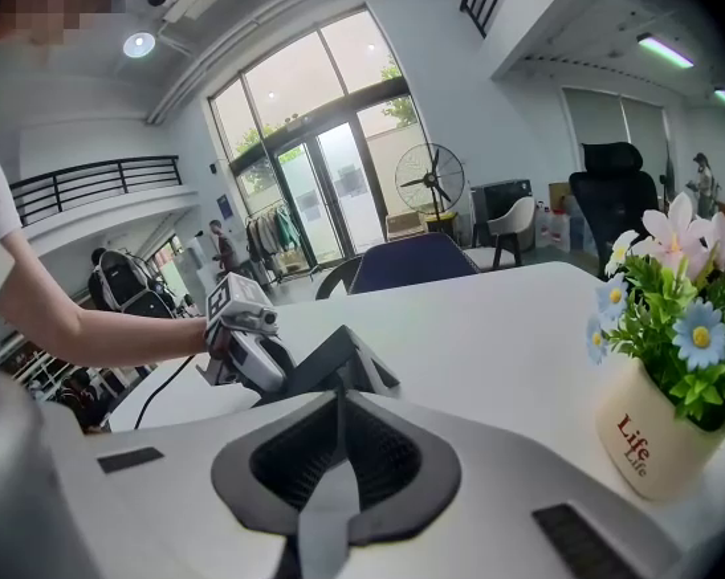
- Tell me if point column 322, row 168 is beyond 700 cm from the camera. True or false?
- false
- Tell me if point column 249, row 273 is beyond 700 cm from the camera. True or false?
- false
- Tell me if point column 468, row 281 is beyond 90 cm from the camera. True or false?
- false
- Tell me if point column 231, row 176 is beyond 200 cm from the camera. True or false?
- true
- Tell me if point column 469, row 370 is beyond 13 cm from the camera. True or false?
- true
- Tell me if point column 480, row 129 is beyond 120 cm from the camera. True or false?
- true
